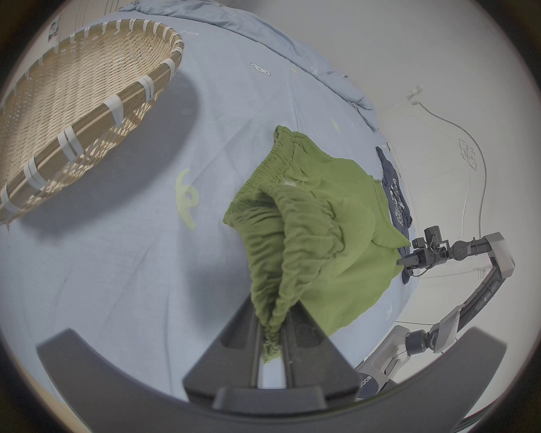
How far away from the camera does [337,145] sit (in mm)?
311

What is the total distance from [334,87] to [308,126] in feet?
1.672

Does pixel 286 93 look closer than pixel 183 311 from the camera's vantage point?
No

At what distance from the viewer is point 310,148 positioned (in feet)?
0.683

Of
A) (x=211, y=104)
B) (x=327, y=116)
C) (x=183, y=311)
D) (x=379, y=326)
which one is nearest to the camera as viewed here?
(x=183, y=311)

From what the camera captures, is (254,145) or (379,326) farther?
(379,326)

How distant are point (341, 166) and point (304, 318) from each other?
0.779 feet

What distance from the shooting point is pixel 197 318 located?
0.098 metres

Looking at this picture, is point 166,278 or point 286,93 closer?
point 166,278

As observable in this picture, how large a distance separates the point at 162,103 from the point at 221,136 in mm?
86

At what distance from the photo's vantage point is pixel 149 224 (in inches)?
3.82

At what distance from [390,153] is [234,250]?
1242mm

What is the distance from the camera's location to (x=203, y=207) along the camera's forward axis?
12.5cm

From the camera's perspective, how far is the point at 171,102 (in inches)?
4.88

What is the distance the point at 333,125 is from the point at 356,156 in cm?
10.9

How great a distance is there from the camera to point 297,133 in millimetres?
200

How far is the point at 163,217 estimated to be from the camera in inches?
4.11

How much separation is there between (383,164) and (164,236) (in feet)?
2.602

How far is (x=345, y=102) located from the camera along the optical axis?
552 mm

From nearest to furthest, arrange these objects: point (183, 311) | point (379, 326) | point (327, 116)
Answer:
point (183, 311), point (379, 326), point (327, 116)

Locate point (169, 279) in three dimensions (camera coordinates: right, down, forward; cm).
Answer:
(-8.1, 5.0, 9.6)

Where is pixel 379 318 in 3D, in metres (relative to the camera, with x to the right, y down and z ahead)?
(0.261, 0.248, 0.253)

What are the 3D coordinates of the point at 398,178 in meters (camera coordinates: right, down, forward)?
(0.727, -0.216, 0.656)
